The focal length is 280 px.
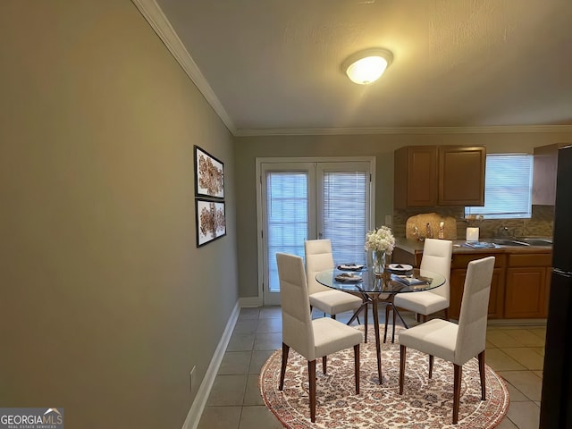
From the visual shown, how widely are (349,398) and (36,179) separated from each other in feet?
7.65

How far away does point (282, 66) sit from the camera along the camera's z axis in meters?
2.04

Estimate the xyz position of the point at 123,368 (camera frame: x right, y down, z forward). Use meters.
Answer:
(-0.66, 0.63, 1.13)

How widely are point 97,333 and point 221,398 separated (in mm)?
1562

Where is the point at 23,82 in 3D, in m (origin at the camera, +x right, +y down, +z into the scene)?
(-0.66, -0.33, 0.70)

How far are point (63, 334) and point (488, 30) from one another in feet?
8.13

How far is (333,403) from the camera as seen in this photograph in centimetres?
206

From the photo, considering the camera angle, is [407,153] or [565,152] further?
[407,153]

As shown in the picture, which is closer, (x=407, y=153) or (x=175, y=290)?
(x=175, y=290)

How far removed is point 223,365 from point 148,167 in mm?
2033

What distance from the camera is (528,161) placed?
3887 mm

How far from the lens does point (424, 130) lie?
3.84 meters

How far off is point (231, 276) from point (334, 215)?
5.42ft

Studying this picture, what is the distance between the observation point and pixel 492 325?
3.34 m

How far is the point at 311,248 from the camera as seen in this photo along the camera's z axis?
313cm

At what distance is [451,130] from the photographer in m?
3.84

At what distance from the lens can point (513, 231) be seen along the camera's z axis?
392 centimetres

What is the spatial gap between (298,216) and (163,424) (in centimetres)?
286

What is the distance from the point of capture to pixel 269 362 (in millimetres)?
2615

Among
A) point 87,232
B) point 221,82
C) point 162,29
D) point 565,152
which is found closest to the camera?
point 87,232

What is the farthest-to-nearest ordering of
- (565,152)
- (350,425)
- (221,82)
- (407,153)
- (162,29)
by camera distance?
(407,153)
(221,82)
(350,425)
(162,29)
(565,152)

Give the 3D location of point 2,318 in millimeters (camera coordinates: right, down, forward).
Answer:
(-653, 239, 639)

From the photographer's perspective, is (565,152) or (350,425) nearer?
(565,152)
